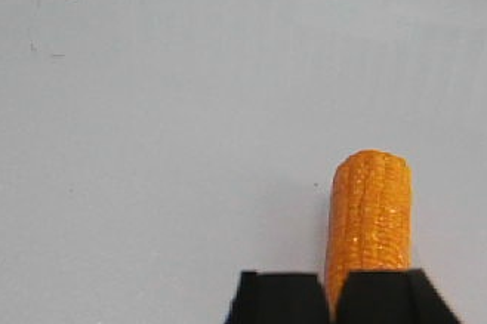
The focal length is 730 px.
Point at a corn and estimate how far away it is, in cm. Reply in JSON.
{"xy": [370, 212], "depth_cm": 35.8}
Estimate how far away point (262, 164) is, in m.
0.456
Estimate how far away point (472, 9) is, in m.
0.776
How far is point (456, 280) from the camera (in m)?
0.387
